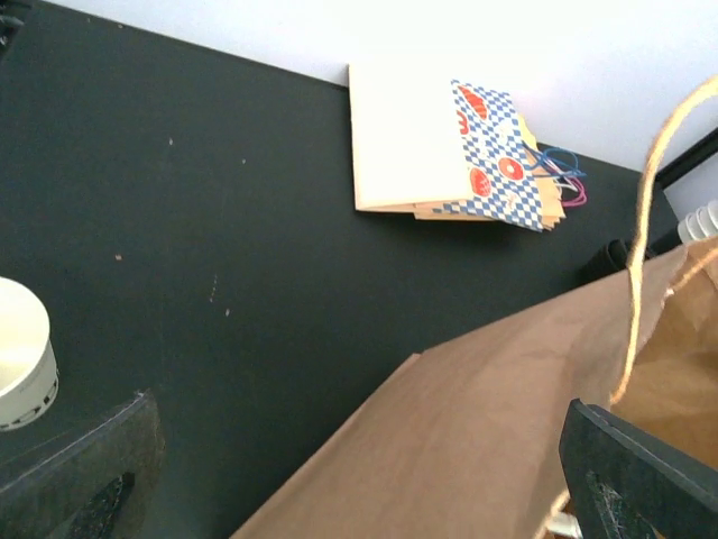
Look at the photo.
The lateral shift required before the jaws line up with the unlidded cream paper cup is 0.211 meters left.
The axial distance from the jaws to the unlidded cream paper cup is 0.135 meters.
